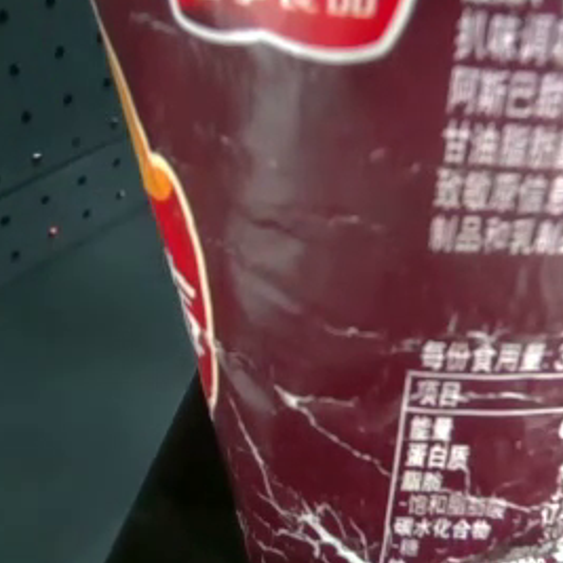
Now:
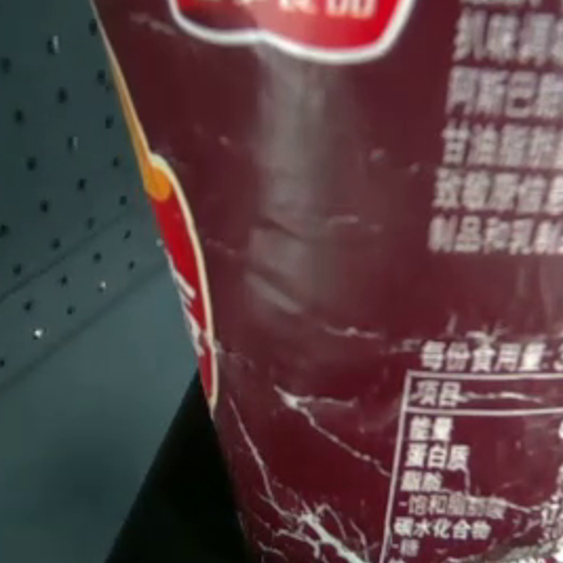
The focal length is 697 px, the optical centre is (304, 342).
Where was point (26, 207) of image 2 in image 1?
[87, 99]
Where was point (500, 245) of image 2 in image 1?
on the gripper
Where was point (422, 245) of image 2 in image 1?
on the gripper
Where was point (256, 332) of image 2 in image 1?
on the gripper
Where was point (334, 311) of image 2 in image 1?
on the gripper
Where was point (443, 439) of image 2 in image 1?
on the gripper
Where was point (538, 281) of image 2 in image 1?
on the gripper
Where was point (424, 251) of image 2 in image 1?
on the gripper
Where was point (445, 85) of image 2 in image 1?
on the gripper
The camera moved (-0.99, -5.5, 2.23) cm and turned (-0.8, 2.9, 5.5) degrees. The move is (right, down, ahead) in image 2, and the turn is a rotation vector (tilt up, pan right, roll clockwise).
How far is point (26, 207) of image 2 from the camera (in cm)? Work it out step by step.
Match in image 1: (87, 99)
Lens distortion: small
Corrected for the turn = (87, 99) rotated by (0.8, -2.9, -5.5) degrees = (23, 108)
Shift in y = 108 - 207 = -99 px
Pixels from centre = 108 - 342 = -234 px
Depth = (focal length * move down - pixels from centre * move ahead) / shift = (697 * (-5.5) - (-234) * 2.23) / (-99) = (-3833.5 - (-521.82)) / (-99) = -3311.68 / (-99) = 33.5 cm
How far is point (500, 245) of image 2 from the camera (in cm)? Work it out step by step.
Match in image 1: it moves with the camera, so can't triangulate
Depth ≈ 4.5 cm
